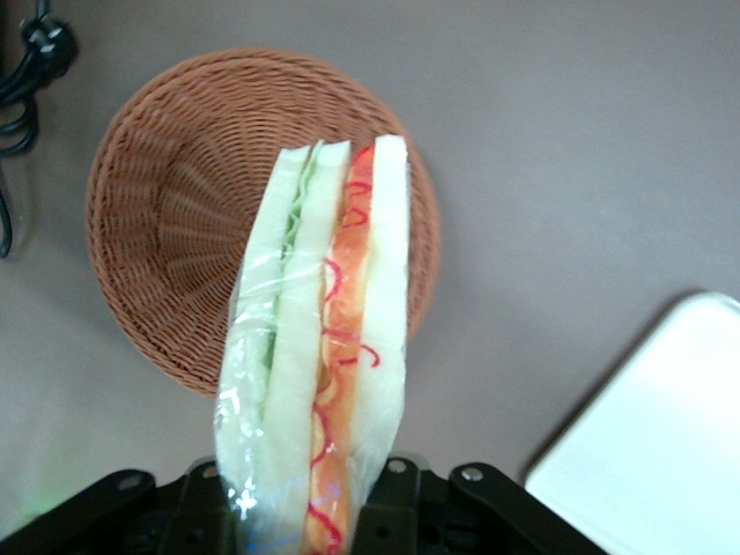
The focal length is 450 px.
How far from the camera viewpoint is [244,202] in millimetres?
396

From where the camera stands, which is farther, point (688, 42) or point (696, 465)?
point (696, 465)

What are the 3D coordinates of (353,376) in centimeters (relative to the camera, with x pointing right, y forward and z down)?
(-0.6, 12.5, 2.6)

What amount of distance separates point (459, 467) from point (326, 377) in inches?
1.67

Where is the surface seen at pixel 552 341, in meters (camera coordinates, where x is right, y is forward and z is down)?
(0.164, 0.410, 0.053)

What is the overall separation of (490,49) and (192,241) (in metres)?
0.303

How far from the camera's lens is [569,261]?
0.391 metres

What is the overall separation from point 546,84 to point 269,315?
33.1cm

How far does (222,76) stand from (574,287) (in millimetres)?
339

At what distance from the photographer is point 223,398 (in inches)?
4.81

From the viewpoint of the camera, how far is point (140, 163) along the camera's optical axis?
0.376 meters

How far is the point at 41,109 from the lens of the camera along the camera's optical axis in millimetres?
409

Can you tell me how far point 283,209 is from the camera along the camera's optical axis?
0.512ft

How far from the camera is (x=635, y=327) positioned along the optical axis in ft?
1.307

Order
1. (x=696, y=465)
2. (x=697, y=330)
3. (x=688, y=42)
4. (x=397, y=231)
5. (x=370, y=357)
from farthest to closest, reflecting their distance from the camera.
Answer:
(x=696, y=465)
(x=697, y=330)
(x=688, y=42)
(x=397, y=231)
(x=370, y=357)

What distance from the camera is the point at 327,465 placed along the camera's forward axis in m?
0.113

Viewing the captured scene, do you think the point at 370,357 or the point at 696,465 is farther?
the point at 696,465

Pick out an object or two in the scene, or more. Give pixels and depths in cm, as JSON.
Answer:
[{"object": "sandwich", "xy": [324, 347], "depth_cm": 12.8}, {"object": "basket", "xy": [174, 208], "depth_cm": 40.3}]
